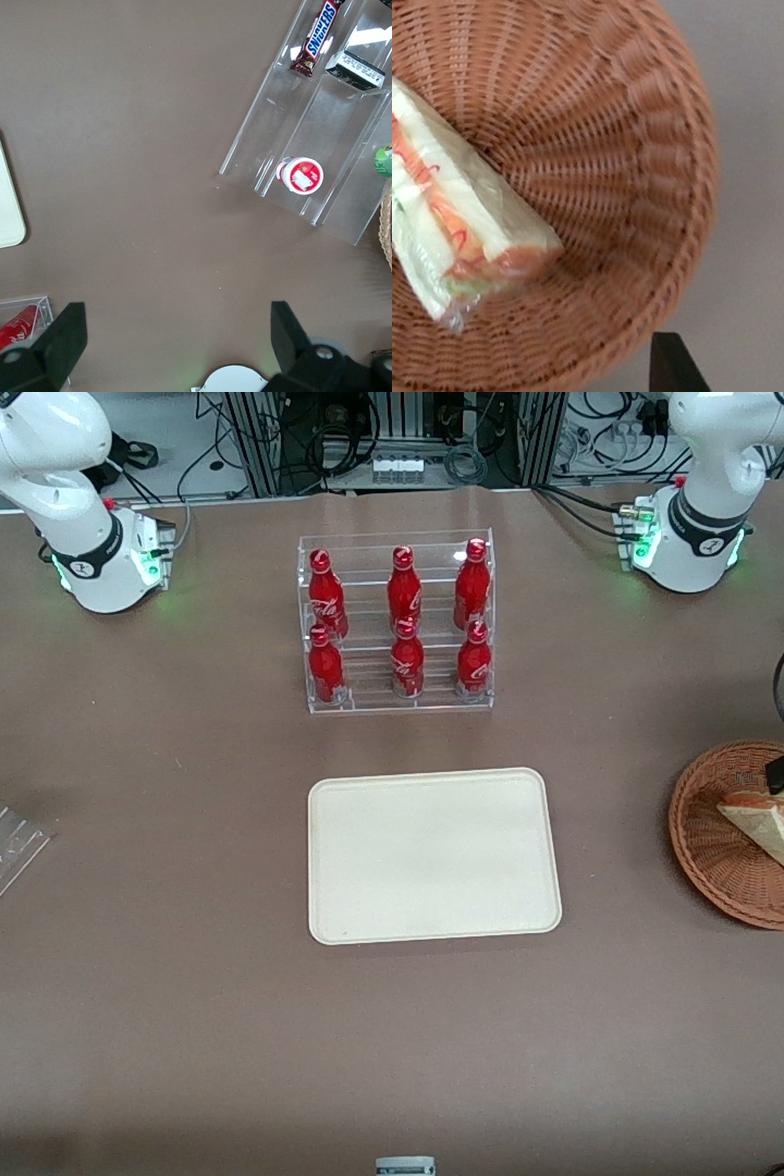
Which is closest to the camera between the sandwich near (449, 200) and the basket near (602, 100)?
sandwich

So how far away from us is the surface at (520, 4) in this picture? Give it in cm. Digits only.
31.8

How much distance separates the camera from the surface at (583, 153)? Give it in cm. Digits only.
34.7

